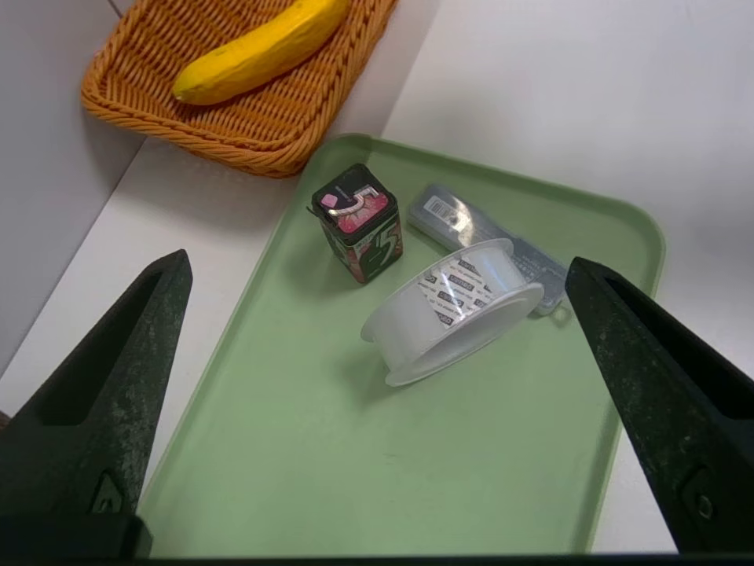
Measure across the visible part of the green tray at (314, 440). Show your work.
Real size ≈ 27.5 cm
Opposite edges: (223, 336), (618, 437)
Size in pixels = √((618 - 223)² + (437 - 336)²) = 408 px
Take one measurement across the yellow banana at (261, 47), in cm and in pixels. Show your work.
Real size ≈ 4.0 cm
Opposite edges: (252, 31), (278, 75)
Size in pixels = √((278 - 252)² + (75 - 31)²) = 51 px
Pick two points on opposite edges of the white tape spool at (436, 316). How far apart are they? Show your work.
Real size ≈ 8.9 cm
Opposite edges: (379, 350), (520, 269)
Size in pixels = √((520 - 379)² + (350 - 269)²) = 163 px
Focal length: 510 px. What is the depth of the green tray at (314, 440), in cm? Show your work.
Depth = focal length · real size / size in pixels = 510 · 27.5 / 408 = 34.4 cm
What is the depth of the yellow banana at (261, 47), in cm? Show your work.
Depth = focal length · real size / size in pixels = 510 · 4.0 / 51 = 40.0 cm
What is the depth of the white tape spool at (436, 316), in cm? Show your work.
Depth = focal length · real size / size in pixels = 510 · 8.9 / 163 = 27.8 cm
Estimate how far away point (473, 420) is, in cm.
33.1
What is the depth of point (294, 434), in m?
0.349
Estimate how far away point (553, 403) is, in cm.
32.6
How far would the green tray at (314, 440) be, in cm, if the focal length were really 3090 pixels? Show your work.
Depth = focal length · real size / size in pixels = 3090 · 27.5 / 408 = 208.3 cm
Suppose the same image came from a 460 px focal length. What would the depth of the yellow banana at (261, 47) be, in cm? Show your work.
Depth = focal length · real size / size in pixels = 460 · 4.0 / 51 = 36.1 cm
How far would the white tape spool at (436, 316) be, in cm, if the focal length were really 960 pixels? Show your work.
Depth = focal length · real size / size in pixels = 960 · 8.9 / 163 = 52.4 cm
